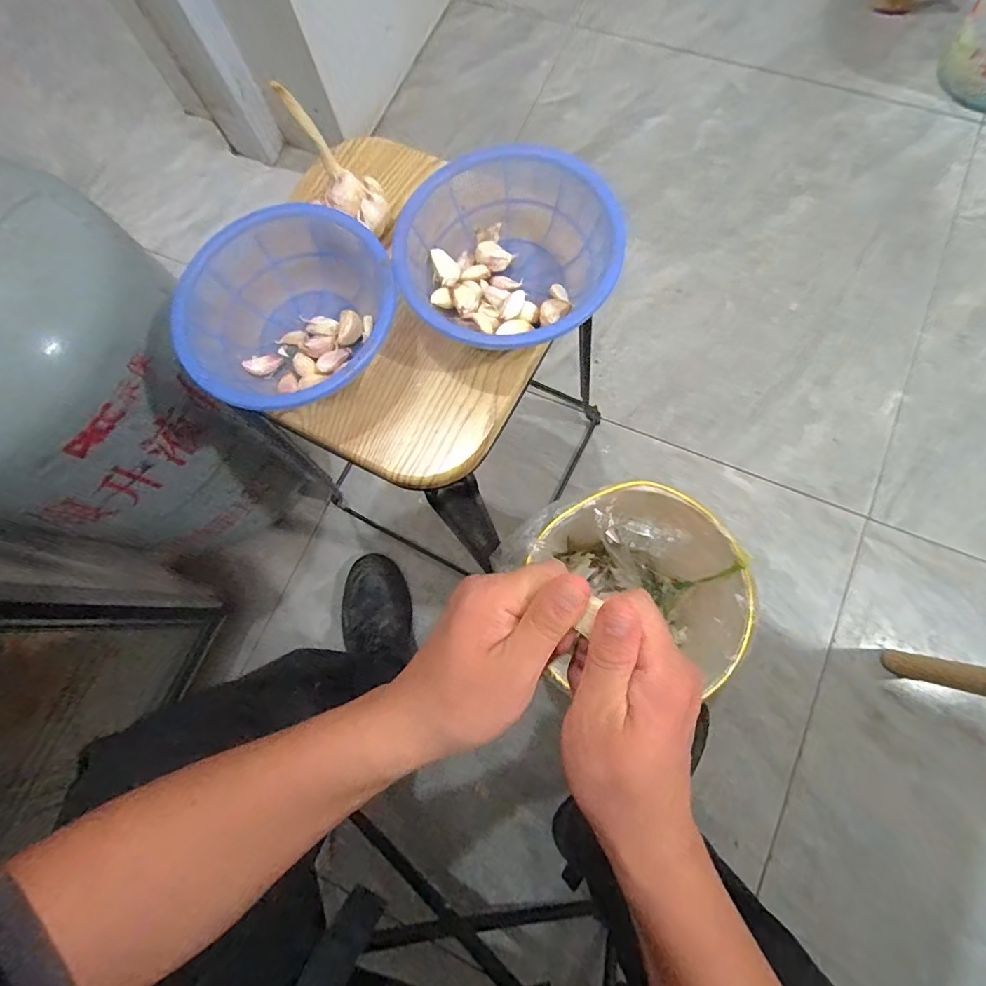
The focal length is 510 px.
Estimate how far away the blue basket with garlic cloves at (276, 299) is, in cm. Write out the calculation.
Opposite edges: (169, 309), (396, 309)
Real size ≈ 17.0 cm
Apparent size = 396 − 169 = 227 px
Depth = focal length × real size / apparent size = 510 × 17.0 / 227 = 38.2 cm
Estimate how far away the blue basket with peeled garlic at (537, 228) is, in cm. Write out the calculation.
Opposite edges: (392, 247), (626, 247)
Real size ≈ 17.4 cm
Apparent size = 626 − 392 = 234 px
Depth = focal length × real size / apparent size = 510 × 17.4 / 234 = 37.9 cm
